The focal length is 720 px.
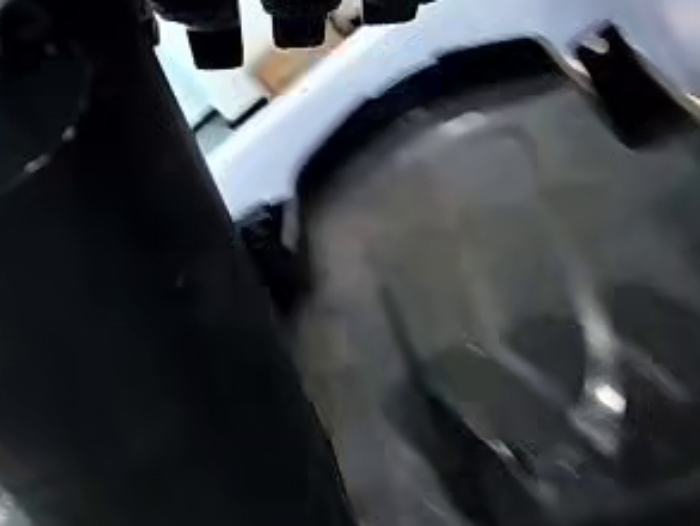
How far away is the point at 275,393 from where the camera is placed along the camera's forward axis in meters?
0.078

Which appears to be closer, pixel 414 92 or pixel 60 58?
pixel 60 58

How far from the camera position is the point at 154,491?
0.237 ft

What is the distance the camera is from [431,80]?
0.347 meters

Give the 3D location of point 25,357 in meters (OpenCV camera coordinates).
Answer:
(-0.029, 0.008, 0.061)

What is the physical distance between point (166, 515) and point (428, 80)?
0.299 metres

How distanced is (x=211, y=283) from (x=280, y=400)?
1.7 centimetres

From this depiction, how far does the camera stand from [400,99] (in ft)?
1.169

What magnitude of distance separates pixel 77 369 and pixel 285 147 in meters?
0.370

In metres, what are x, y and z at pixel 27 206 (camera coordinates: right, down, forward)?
(-0.026, -0.005, 0.054)

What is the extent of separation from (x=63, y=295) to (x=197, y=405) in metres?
0.018

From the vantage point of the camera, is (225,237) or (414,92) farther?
(414,92)

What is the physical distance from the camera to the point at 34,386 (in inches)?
2.48

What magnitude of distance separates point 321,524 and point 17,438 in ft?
0.131

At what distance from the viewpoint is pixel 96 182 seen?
0.057 metres

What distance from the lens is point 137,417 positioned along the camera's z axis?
0.067m

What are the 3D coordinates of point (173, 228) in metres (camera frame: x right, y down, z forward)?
(-0.016, -0.003, 0.064)

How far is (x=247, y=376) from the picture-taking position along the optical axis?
73 millimetres

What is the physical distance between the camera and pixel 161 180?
63 millimetres

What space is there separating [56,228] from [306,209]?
0.962 ft
